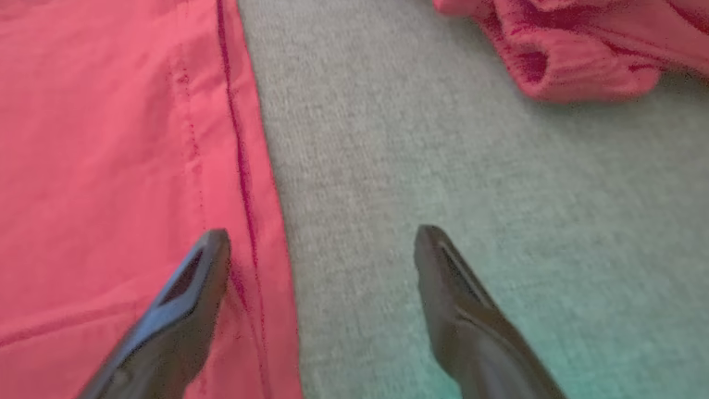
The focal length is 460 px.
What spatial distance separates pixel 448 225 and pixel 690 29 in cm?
8.7

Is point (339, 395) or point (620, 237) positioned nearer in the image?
point (339, 395)

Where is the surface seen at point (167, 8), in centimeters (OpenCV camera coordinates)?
(-6.8, -7.0, 16.1)

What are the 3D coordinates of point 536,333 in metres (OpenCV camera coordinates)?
(0.039, 0.029, 0.102)

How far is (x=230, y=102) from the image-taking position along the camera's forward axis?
13.4 centimetres

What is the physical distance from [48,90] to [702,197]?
7.59 inches

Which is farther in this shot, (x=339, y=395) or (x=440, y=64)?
(x=440, y=64)

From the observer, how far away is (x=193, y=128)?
5.04 inches

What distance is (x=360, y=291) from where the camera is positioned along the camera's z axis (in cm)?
10.6

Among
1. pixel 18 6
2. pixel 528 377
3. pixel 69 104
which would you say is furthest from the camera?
pixel 18 6

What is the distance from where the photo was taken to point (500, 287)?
10.7 cm

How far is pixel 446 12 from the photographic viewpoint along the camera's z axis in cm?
14.8

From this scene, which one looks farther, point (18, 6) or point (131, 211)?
point (18, 6)

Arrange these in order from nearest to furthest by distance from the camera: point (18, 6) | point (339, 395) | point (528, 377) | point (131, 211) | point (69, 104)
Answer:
point (528, 377)
point (339, 395)
point (131, 211)
point (69, 104)
point (18, 6)

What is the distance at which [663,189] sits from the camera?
123 mm

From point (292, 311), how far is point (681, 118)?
12.2cm

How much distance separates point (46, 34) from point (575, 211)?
0.183 m

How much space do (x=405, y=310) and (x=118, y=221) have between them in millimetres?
76

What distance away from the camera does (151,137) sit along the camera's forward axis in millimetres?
127

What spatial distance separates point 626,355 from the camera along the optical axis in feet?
0.327

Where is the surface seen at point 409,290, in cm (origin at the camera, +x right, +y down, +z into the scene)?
(1.3, 2.1, 10.7)

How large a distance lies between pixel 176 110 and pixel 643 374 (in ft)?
0.439

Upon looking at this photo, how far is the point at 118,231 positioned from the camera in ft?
0.369
